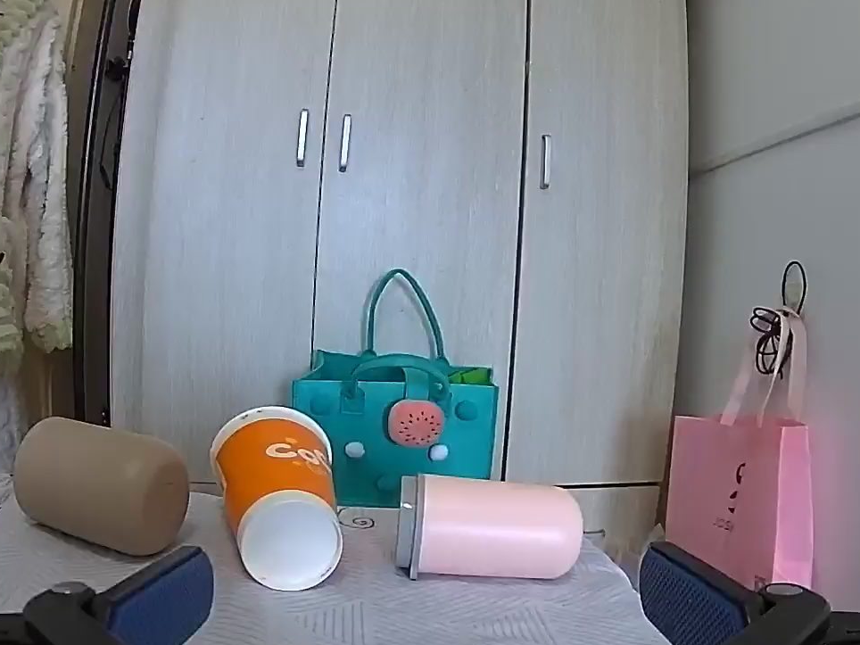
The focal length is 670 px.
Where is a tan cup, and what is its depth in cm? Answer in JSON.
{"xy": [115, 489], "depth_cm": 36.0}
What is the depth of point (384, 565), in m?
0.41
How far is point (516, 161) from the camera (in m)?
1.11
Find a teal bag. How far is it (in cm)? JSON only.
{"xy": [393, 417], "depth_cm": 91.7}
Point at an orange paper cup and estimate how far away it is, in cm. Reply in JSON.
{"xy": [269, 453], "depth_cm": 40.7}
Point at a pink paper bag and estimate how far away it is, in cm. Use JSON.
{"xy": [740, 477], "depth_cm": 90.0}
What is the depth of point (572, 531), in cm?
39.3
